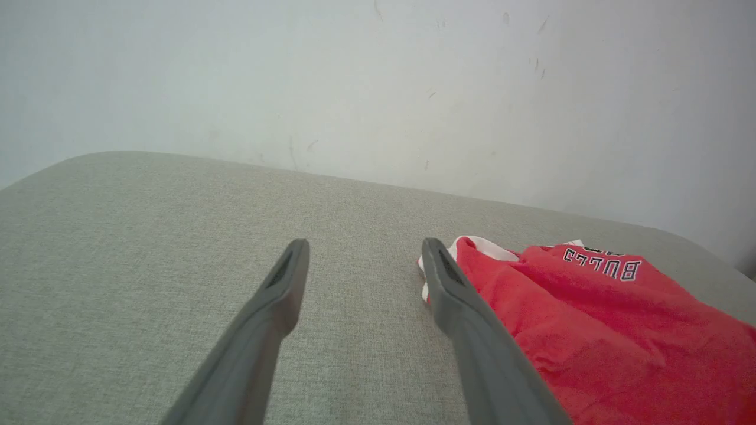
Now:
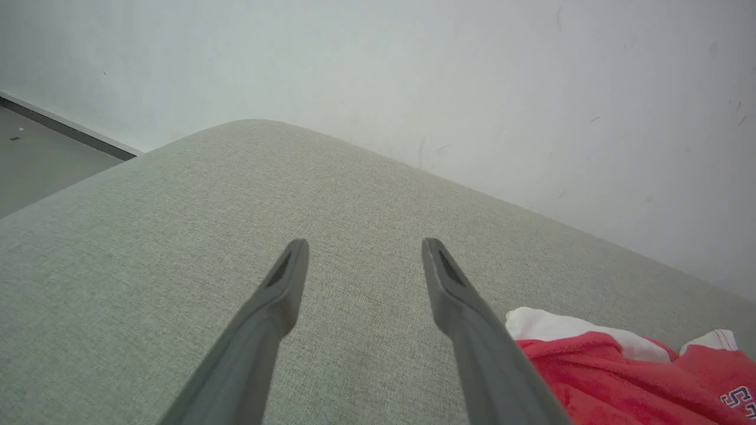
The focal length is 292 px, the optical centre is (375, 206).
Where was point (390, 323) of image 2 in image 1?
hidden
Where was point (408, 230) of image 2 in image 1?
[265, 231]
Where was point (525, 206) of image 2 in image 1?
[400, 183]
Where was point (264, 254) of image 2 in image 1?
[92, 298]
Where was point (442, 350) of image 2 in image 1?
[297, 334]
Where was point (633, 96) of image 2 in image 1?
[456, 69]
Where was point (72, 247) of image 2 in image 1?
out of view
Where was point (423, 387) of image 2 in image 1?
[277, 375]
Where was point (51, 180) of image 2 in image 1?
out of view
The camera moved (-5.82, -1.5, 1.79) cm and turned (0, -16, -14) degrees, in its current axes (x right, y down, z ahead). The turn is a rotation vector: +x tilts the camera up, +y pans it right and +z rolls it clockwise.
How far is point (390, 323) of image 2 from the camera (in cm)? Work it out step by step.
In image 1: hidden, so can't triangulate
Depth ≈ 19.2 cm
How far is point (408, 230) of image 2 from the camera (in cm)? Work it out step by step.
In image 1: (265, 231)
Lens distortion: small
Without the rotation = (265, 231) rotated by (0, 16, 14) degrees = (348, 213)
Shift in x = 348 − 408 = -60 px
Pixels from centre = 348 − 375 = -27 px
Depth = (focal length × move right − pixels from centre × move ahead) ÷ shift = (292 × (-5.82) − (-27) × 1.79) ÷ (-60) = (-1699.44 − (-48.33)) ÷ (-60) = -1651.11 ÷ (-60) = 27.5 cm
